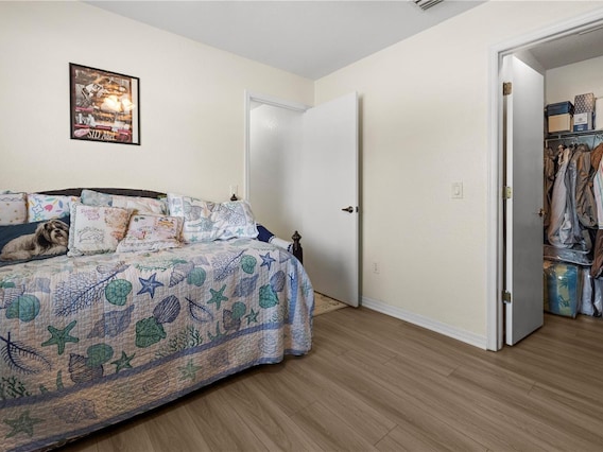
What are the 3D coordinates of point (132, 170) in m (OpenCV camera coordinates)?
(-1.31, -0.43, 2.39)

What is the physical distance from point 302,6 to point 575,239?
3.11 m

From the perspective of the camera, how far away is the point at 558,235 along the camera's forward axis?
2.91 metres

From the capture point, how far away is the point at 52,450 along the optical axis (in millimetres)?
1296

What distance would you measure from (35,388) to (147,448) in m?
0.50

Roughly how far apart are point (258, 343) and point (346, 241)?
1468 mm

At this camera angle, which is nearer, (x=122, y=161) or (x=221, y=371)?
(x=221, y=371)

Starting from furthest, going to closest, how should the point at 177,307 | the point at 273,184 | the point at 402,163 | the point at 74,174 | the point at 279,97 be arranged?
the point at 273,184, the point at 279,97, the point at 402,163, the point at 74,174, the point at 177,307

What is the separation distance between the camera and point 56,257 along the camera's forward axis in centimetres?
168

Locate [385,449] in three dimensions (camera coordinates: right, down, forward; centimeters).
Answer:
(35, 93, 128)

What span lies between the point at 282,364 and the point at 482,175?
1.88 meters

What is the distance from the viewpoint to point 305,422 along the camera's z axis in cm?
144

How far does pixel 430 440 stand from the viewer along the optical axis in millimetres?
1327

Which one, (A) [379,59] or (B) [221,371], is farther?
(A) [379,59]

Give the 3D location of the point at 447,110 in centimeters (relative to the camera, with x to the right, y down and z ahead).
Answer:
(112, -89, 236)

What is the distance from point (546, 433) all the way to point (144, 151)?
2982 mm

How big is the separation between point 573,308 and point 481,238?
55.5 inches

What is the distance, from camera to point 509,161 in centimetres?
215

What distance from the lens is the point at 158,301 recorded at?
1480mm

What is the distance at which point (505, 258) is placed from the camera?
7.20 feet

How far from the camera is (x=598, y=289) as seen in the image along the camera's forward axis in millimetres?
2756

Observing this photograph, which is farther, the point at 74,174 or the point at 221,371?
the point at 74,174

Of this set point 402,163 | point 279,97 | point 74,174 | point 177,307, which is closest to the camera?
point 177,307
